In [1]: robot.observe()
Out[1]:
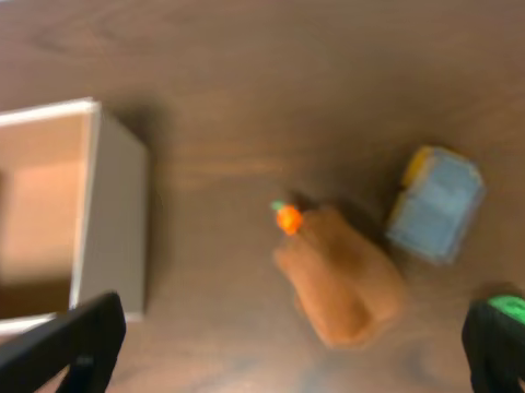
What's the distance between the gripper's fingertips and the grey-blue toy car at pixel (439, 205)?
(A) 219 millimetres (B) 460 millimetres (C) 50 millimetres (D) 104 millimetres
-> A
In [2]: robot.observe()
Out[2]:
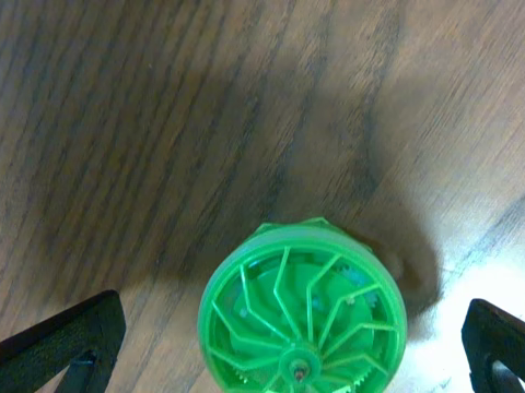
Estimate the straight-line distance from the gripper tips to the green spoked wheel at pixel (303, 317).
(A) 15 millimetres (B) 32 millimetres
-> A
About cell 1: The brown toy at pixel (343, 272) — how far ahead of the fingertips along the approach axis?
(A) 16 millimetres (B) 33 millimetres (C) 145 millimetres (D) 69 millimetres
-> C
